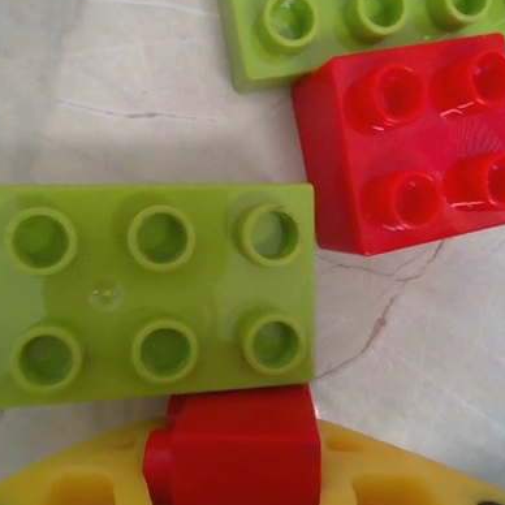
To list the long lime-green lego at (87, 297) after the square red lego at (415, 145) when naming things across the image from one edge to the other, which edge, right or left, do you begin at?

Right.

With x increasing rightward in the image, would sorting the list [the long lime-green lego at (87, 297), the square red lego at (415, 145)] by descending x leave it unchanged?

No.

